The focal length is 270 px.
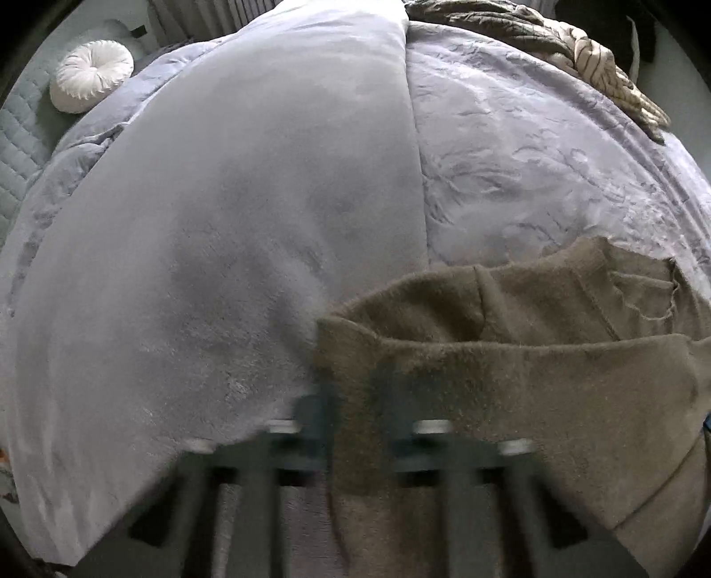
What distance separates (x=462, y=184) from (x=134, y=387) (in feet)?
0.850

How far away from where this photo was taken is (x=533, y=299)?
0.136 meters

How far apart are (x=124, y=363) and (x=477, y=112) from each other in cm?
36.3

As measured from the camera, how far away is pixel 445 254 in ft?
0.500

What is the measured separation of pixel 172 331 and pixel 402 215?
15.4 cm

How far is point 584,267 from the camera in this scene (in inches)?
5.27

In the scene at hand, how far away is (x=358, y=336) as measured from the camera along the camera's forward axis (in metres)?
0.122

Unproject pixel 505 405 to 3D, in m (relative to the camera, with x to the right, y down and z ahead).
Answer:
(0.070, 0.050, 0.112)

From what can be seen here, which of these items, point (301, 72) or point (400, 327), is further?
point (301, 72)

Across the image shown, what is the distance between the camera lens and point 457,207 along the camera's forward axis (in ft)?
0.541

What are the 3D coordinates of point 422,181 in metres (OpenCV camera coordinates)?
(0.043, -0.081, 0.170)

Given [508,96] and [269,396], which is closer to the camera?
[269,396]

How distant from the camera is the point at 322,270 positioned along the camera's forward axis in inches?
5.44

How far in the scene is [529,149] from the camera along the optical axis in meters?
0.183

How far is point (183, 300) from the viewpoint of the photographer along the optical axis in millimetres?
136

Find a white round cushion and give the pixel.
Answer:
(91, 76)

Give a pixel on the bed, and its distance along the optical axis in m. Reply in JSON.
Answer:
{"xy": [222, 267], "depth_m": 0.137}

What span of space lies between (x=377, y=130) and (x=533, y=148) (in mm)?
146

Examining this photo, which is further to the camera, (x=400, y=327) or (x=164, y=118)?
(x=164, y=118)
